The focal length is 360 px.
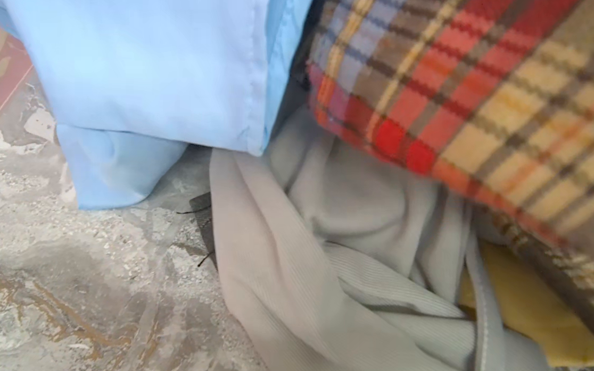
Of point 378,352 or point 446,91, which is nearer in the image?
point 446,91

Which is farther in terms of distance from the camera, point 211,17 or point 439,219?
point 439,219

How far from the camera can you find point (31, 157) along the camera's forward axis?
21.6 cm

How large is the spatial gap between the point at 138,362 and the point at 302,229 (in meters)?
0.097

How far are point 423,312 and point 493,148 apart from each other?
94mm

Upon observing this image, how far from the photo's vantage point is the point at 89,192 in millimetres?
190

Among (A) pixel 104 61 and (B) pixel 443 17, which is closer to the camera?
(B) pixel 443 17

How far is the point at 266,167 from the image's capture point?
0.461 ft

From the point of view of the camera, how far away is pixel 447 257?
15.1cm

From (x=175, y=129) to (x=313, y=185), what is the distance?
0.178ft

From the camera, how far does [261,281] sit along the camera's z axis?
13.6cm

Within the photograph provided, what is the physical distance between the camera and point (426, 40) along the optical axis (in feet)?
0.268

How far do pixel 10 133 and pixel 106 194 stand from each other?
0.112 m

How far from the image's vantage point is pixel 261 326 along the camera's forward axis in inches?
5.57

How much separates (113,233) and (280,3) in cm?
14.7

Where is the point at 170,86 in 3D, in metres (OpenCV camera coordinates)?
(-0.044, -0.032, 0.122)

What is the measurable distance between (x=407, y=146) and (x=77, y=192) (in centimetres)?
18.8

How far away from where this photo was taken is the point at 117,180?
165 mm

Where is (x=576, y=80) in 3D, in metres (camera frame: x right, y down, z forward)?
(0.043, -0.015, 0.066)

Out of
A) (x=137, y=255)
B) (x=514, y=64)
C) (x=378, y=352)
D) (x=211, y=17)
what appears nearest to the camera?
(x=514, y=64)

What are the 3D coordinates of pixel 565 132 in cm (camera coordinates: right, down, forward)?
(4.2, -0.7, 6.6)

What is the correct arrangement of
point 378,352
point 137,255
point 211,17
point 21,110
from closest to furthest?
point 211,17 < point 378,352 < point 137,255 < point 21,110

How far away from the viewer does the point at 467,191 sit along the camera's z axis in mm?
78
